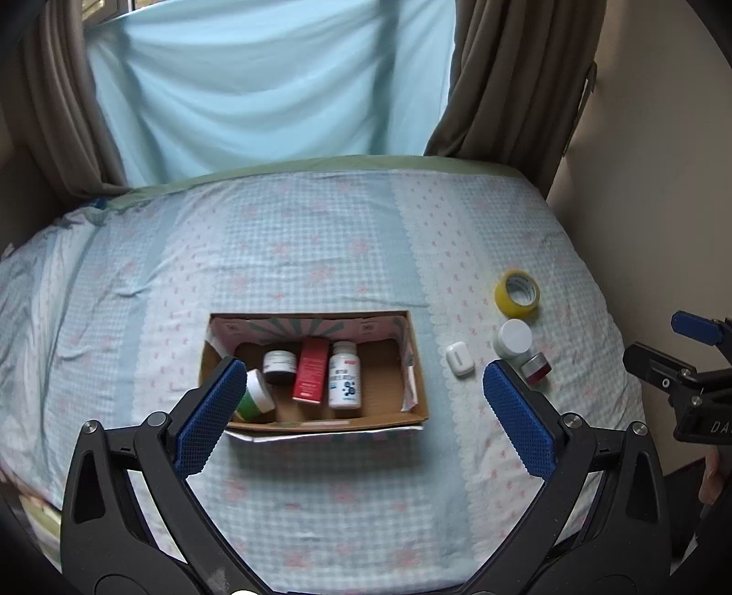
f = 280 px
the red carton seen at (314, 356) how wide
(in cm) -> Roughly 4.4 cm.
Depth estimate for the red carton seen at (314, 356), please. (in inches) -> Roughly 16.7 in.
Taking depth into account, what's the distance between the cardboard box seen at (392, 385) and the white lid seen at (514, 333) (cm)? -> Roughly 23.9 cm.
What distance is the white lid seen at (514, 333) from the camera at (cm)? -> Roughly 45.5 cm.
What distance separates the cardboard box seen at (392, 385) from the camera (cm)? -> Roughly 43.9 cm.
